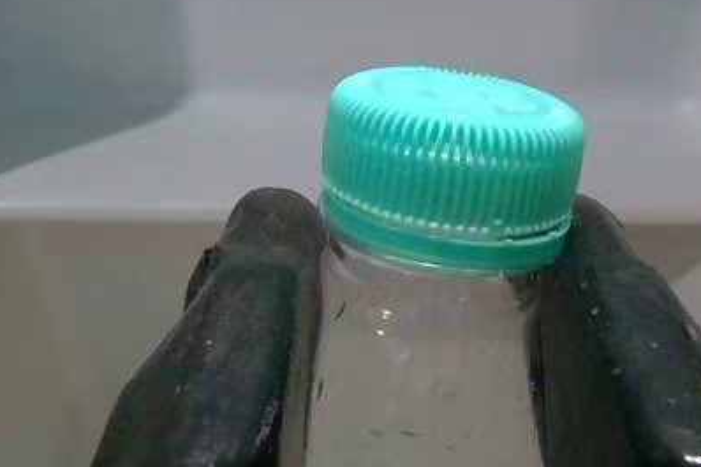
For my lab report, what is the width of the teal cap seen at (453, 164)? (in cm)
2.9 centimetres
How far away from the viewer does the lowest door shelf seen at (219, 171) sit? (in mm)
253 millimetres
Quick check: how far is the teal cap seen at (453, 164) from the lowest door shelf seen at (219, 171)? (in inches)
7.5 inches
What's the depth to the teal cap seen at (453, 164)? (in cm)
7.2 centimetres
